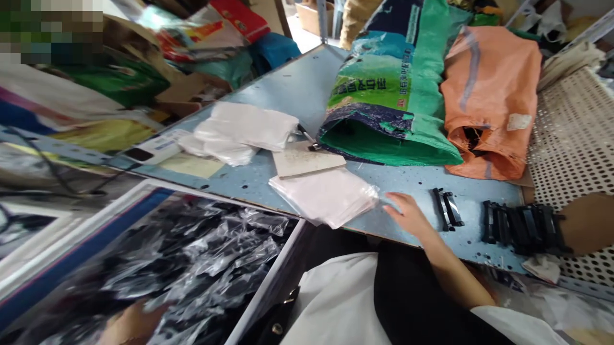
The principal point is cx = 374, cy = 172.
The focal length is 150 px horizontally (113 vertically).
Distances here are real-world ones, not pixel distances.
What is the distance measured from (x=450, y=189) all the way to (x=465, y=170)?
128 mm

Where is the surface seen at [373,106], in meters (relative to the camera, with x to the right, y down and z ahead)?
(-0.004, -0.245, 0.424)

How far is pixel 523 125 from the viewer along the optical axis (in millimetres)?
553

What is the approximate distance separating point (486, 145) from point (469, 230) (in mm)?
434

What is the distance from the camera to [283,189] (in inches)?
16.33

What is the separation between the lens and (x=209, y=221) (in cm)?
64.9

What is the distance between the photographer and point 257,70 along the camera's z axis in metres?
1.286

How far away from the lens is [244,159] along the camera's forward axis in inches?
17.36

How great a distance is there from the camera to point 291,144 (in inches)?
19.40

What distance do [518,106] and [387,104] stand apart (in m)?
0.492

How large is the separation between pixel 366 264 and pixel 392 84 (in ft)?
2.451

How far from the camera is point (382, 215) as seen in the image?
44.8 centimetres

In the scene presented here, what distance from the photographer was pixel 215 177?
41.6 centimetres

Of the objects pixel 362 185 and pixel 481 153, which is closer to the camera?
pixel 362 185

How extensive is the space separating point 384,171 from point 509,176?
504 mm

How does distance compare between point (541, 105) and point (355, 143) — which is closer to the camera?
point (355, 143)

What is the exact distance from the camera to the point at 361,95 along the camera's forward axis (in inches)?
22.79

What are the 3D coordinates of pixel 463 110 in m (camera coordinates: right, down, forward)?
(0.324, -0.306, 0.557)

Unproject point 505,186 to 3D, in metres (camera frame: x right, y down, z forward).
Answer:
(0.505, 0.069, 0.588)

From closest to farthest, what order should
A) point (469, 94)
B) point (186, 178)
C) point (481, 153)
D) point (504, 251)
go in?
1. point (186, 178)
2. point (504, 251)
3. point (469, 94)
4. point (481, 153)

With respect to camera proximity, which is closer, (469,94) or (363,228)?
(363,228)

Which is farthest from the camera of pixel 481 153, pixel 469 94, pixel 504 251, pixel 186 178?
pixel 481 153

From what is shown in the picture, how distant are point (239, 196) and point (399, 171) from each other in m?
0.473
